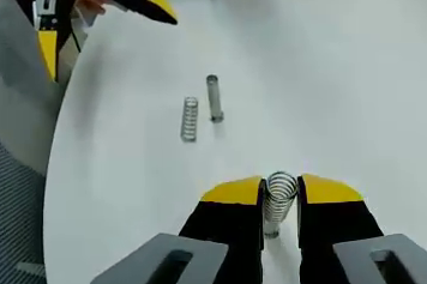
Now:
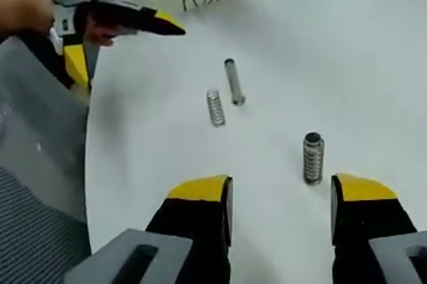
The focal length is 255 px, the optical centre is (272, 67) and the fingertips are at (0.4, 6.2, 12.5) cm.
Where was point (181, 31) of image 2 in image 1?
[173, 21]
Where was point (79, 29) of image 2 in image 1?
[61, 6]
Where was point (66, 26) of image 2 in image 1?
[47, 3]
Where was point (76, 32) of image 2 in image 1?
[55, 13]
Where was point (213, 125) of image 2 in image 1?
[182, 139]
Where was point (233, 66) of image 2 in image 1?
[215, 84]
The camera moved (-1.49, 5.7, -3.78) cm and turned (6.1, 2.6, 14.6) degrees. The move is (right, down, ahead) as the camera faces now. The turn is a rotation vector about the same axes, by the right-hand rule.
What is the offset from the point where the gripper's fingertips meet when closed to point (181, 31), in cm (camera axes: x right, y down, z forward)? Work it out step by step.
Same point in image 1: (173, 21)
Lens distortion: small
Corrected for the turn = (173, 21) rotated by (-6.1, -2.6, -14.6) degrees = (155, 76)
Shift in y = 76 - 31 = 45 px
Pixels from centre = 76 - 67 = 9 px
Depth = (focal length * move down - pixels from centre * move ahead) / shift = (255 * 5.7 - 9 * (-3.78)) / 45 = (1453.5 - (-34.02)) / 45 = 1487.52 / 45 = 33.1 cm
Right of the camera ~ -12.5 cm
Down from the camera ~ -4.8 cm
From the fingertips = (right, down, depth) - fingertips = (-12.5, -4.8, 33.1) - (0.4, 6.2, 12.5) = (-12.9, -11.0, 20.6) cm
Is that point where the fingertips would close? no
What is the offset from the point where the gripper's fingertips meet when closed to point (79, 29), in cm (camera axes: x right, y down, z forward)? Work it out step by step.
Same point in image 1: (61, 6)
Lens distortion: too large to triangulate
Estimated depth ~ 21.7 cm
Right of the camera ~ -21.1 cm
Down from the camera ~ -4.1 cm
From the fingertips = (right, down, depth) - fingertips = (-21.1, -4.1, 21.7) - (0.4, 6.2, 12.5) = (-21.5, -10.3, 9.2) cm
Is that point where the fingertips would close? no
